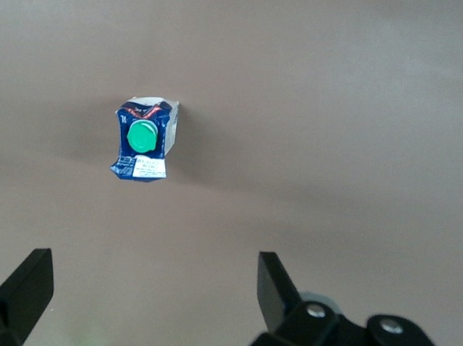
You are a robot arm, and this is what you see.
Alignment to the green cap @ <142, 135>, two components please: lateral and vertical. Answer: 2.9 centimetres left; 3.3 centimetres up
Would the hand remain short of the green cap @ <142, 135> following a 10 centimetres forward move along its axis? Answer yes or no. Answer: yes
